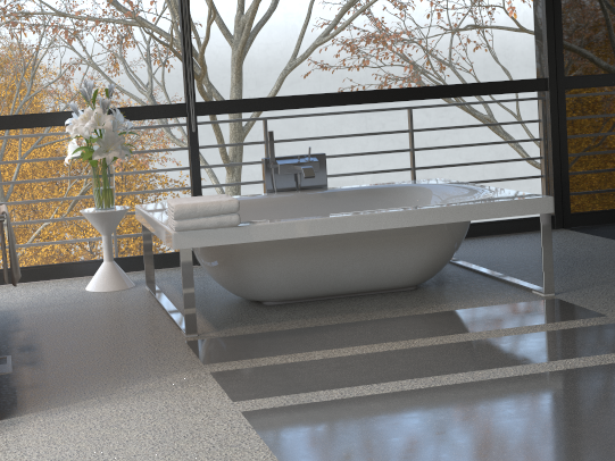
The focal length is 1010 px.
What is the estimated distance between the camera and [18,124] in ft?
20.5

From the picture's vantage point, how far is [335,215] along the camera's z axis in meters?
4.97

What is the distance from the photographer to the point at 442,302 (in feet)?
17.2

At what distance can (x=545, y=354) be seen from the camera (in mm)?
4230

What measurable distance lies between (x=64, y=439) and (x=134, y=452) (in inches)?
11.8

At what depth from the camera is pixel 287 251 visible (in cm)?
510

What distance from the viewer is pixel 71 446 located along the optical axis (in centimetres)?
335

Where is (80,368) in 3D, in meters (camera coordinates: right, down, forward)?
(-0.97, 0.59, 4.30)

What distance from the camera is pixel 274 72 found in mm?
8268

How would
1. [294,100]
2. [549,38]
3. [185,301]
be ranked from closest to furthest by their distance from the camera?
[185,301] → [294,100] → [549,38]

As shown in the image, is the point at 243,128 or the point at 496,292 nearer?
the point at 496,292

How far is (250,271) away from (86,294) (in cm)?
126

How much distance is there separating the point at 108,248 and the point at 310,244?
1517mm

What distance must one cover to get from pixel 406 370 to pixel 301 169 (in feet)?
7.18

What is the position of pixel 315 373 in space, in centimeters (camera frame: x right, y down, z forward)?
(3, 57, 410)

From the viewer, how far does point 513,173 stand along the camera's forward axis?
9.25 m

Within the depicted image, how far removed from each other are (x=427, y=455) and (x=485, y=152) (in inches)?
244

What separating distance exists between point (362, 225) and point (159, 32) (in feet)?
50.0

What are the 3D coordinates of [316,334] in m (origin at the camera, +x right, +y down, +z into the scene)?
(0.04, 0.48, 4.72)

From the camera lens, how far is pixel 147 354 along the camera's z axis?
14.7ft

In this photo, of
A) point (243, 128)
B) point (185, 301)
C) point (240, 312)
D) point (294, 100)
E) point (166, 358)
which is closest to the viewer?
point (166, 358)

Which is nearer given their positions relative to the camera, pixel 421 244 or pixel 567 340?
pixel 567 340
